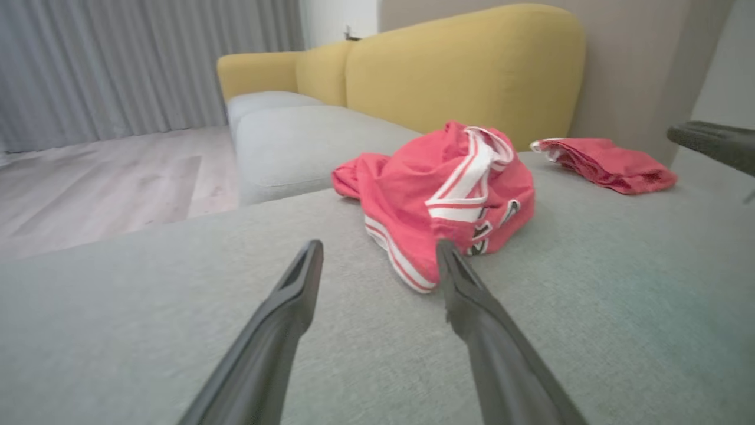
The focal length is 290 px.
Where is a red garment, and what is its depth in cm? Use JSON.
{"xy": [448, 189], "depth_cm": 23.5}
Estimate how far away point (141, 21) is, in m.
2.53
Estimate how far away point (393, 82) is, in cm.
113.8
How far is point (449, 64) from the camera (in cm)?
83.6
